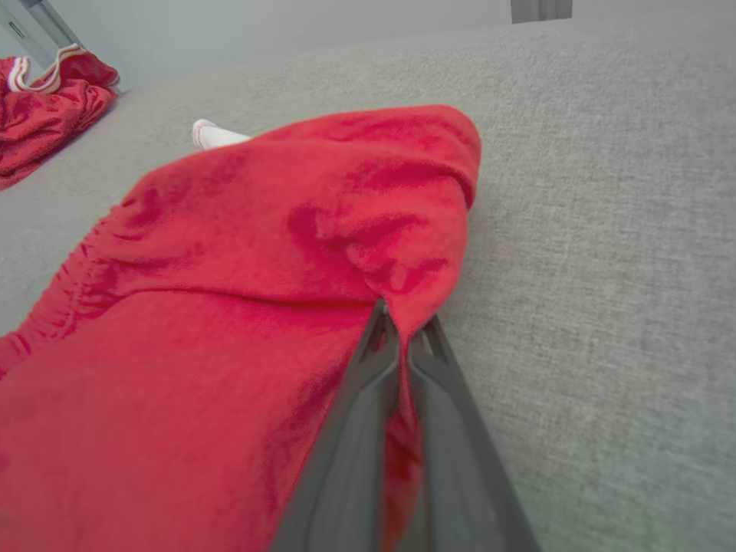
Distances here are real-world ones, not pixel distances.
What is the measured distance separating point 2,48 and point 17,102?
62.0 cm

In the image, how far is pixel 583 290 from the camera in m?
0.105

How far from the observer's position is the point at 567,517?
0.078m

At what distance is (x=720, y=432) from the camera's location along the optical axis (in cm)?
7.6

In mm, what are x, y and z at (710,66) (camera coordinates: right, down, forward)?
(147, -90, 148)

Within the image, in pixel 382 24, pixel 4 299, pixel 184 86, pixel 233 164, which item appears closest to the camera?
pixel 233 164

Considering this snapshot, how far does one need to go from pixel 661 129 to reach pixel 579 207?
0.050 metres

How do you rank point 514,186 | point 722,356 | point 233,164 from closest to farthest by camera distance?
point 722,356
point 233,164
point 514,186

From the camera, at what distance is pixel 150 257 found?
122mm

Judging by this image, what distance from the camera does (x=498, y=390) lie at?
9.8 centimetres

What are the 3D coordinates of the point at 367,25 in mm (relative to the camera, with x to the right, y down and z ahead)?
(0, -388, 578)

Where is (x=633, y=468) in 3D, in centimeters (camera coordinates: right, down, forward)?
(5.8, 4.2, 7.9)

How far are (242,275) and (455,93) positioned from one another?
0.492 feet

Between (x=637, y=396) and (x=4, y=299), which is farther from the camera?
(x=4, y=299)

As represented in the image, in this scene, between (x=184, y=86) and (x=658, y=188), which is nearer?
(x=658, y=188)

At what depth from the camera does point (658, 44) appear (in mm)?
171

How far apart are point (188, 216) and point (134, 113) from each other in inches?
12.76

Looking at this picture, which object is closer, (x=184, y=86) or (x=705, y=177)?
(x=705, y=177)

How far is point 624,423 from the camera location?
3.30 inches

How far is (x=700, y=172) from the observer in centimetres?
11.5

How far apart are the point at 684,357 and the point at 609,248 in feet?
0.122

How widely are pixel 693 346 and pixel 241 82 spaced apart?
1.135ft

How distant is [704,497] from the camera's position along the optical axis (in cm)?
7.1
